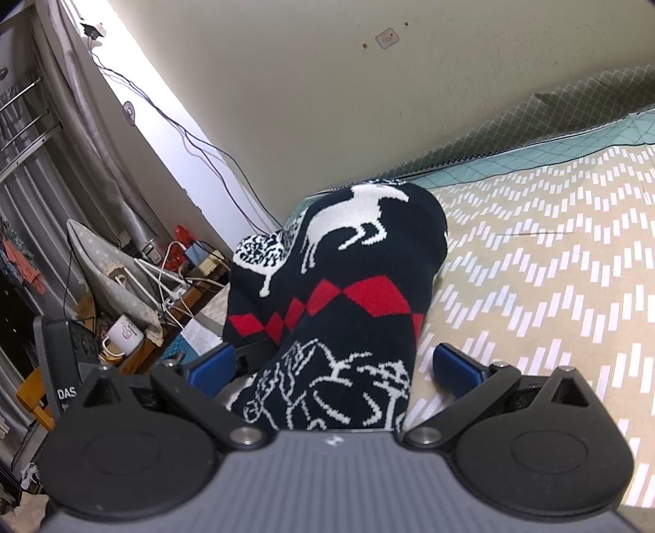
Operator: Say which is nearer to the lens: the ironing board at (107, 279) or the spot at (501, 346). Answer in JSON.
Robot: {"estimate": "spot at (501, 346)"}
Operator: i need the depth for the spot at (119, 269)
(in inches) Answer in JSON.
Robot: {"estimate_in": 26.0}
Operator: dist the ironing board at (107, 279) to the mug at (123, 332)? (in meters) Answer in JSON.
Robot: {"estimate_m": 0.142}
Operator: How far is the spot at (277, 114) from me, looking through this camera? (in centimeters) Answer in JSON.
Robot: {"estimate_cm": 55.8}
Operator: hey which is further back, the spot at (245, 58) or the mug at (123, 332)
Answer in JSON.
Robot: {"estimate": "mug at (123, 332)"}
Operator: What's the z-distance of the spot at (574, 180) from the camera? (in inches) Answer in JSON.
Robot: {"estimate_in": 7.4}
